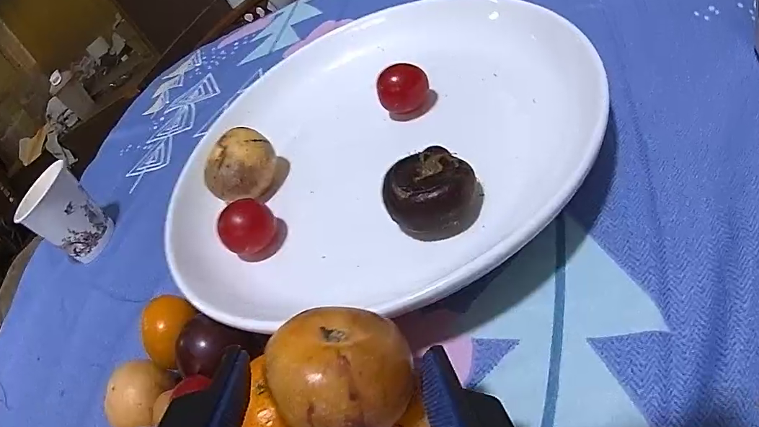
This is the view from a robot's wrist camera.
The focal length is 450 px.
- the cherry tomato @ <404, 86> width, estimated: 1.2 inches
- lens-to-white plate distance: 8.8 inches
